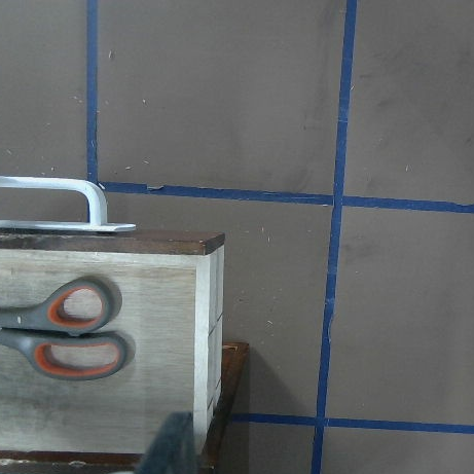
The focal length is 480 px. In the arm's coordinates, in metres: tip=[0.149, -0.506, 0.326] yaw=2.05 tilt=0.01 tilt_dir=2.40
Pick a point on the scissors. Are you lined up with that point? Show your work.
Scissors: at (55, 338)
Going straight down, the gripper lands at: (312, 273)
Error right in the picture ≈ -0.176 m
Error up in the picture ≈ -0.015 m
Picture right, in the arm's axes = (cos(yaw), sin(yaw)) = (cos(2.05), sin(2.05)) = (-0.461, 0.887)
Picture up, in the arm's axes = (-sin(yaw), cos(yaw)) = (-0.887, -0.461)
Move = error right × picture right + error up × picture up = -0.176 × (-0.461, 0.887) + (-0.015) × (-0.887, -0.461) = (0.094, -0.149) m
New position = tip + move = (0.149, -0.506) + (0.094, -0.149) = (0.243, -0.655) m
Length of the move = √(0.094² + (-0.149)²) = 0.176 m
Lined up (within 0.02 m)? 0.176 ≥ 0.02, so no
